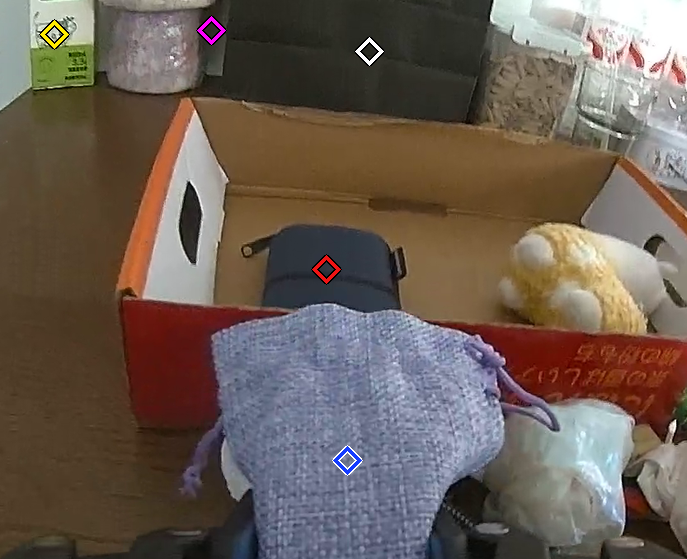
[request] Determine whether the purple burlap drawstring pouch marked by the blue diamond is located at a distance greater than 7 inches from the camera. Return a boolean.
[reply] False
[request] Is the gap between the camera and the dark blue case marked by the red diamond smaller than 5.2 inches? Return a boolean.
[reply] False
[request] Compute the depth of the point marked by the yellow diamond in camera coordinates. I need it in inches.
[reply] 22.7
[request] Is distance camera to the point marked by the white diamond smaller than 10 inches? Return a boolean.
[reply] False
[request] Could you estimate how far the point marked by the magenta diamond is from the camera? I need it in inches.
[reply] 24.9
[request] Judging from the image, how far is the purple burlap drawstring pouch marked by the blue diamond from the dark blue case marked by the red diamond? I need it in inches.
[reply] 7.6
